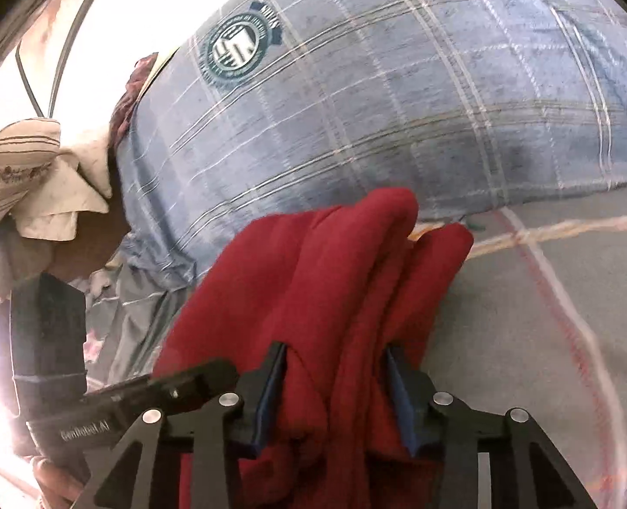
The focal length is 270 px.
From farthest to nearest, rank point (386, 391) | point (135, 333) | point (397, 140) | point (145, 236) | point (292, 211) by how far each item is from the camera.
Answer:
1. point (145, 236)
2. point (135, 333)
3. point (292, 211)
4. point (397, 140)
5. point (386, 391)

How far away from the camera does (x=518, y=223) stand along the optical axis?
0.637 ft

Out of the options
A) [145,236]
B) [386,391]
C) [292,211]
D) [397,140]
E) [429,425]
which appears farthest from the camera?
[145,236]

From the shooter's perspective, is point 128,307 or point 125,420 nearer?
point 125,420

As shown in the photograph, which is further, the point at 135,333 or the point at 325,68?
the point at 135,333

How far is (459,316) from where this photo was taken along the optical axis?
16.2cm

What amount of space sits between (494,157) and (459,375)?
225 millimetres

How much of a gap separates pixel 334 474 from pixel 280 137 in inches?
13.89

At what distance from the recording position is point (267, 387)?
7.9 cm

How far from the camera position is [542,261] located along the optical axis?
149 millimetres

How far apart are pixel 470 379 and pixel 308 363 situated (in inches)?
4.03

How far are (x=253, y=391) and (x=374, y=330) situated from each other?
0.171 ft

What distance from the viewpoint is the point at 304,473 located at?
0.078 meters

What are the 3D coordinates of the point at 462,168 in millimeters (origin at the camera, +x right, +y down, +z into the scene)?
(158, -97, 247)

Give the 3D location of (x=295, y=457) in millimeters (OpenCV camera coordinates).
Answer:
(-8, 73, 76)

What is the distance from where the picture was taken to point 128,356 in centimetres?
38.7

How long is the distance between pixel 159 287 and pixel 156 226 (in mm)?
126

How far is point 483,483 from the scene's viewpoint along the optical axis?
67 millimetres

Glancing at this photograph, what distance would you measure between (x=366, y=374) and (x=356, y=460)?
0.035m

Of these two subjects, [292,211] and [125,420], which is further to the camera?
[292,211]

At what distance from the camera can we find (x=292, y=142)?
327 mm

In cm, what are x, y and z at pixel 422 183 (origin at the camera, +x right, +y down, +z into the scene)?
(12.1, -8.3, 28.0)

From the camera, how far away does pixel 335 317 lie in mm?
100
